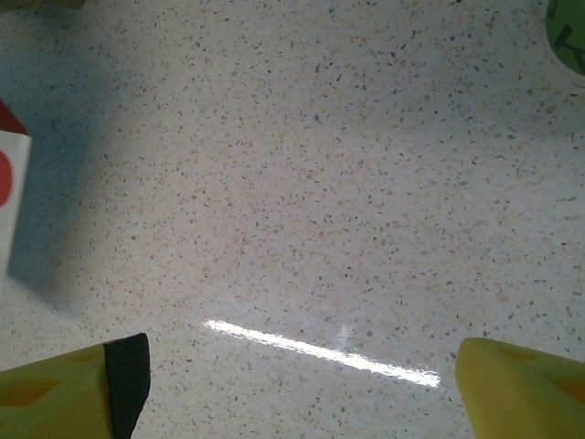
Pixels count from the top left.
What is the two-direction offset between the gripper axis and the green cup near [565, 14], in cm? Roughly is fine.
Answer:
12cm to the right; 9cm up
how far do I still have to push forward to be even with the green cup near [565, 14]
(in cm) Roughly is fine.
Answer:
approximately 11cm
